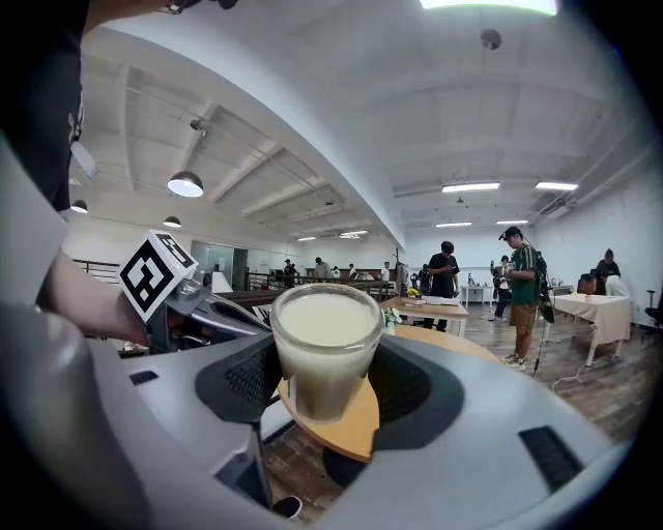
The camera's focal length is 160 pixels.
In this picture, how far from the camera is the cup at (323,348) (m)?
0.06

Of the two, point (235,127) and point (357,380), which is closest to the camera?
point (357,380)

Which is nearest the camera out of point (395,225) and point (439,301)?
point (439,301)

how far behind point (344,374), depth-wise, is point (463,215) (m)?
4.48

In this picture, how far from the camera is point (318,213) (m)?
5.42

Tell me how far it is between the cup at (323,348) and point (235,127). (in m)
3.69

